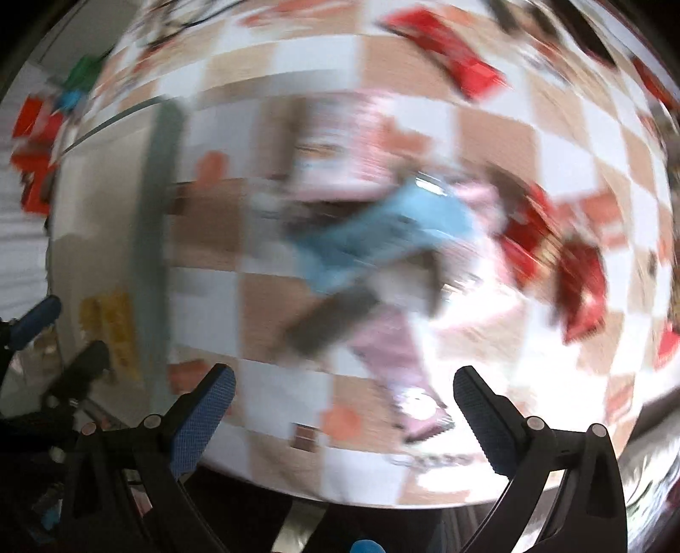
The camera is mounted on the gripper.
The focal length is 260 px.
The distance separating the spot at column 356, row 376 and the box wall at column 155, row 238 is roughly 18 centimeters.
In camera coordinates, the spot at column 511, row 250 has a depth of 13 centimeters.
Looking through the camera, the box wall at column 155, row 238 is about 17 centimeters away.
The range from the camera to the spot at column 234, row 150 is 15 centimeters.
The straight-line distance between the spot at column 511, row 250 and the spot at column 458, row 477 is 18 centimeters.
Measured point to point, the spot at column 234, row 150 and the spot at column 280, row 152 are 4 centimeters apart.
The distance between the camera and the spot at column 280, row 152 comes out to 15 centimeters.
The spot at column 458, row 477 appears at a camera distance of 16 centimeters.
